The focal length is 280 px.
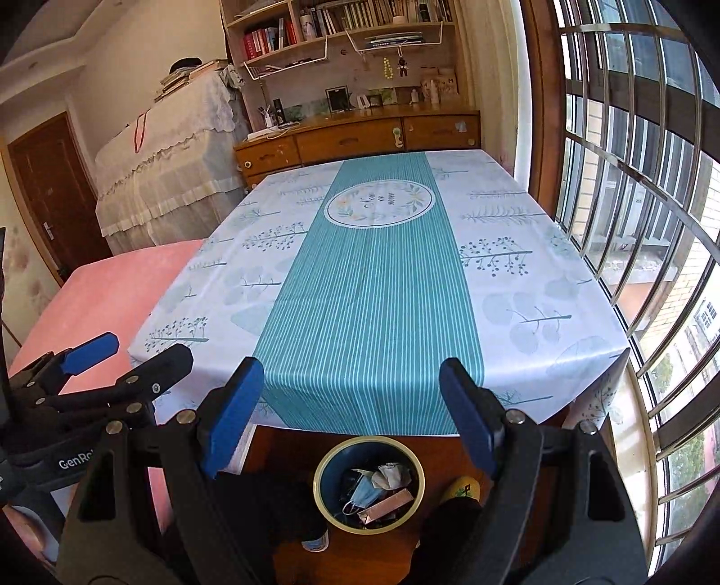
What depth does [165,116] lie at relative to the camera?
1178 millimetres

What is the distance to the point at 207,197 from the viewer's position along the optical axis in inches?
51.01

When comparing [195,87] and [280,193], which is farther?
[195,87]

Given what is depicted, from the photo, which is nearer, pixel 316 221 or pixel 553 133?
pixel 316 221

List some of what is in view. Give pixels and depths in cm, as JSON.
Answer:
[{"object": "trash bin", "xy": [369, 485], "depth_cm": 51.9}, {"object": "bare tabletop", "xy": [373, 279], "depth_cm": 31.7}]

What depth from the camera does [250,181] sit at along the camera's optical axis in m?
1.300

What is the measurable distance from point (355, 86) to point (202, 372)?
164.0cm

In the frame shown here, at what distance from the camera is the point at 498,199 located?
0.415 meters

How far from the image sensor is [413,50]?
3.581 feet

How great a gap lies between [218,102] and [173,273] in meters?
1.037

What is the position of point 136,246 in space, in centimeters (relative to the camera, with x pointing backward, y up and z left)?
(-159.6, 26.5, 162.7)

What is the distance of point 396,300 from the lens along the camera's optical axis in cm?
28.6

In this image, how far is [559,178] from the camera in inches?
29.75

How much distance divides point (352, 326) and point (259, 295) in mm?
136

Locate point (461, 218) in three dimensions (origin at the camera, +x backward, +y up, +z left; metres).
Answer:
(-0.387, 0.096, -0.166)

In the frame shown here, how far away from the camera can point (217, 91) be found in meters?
1.091

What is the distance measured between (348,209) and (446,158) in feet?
1.092

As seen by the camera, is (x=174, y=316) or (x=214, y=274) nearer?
(x=174, y=316)
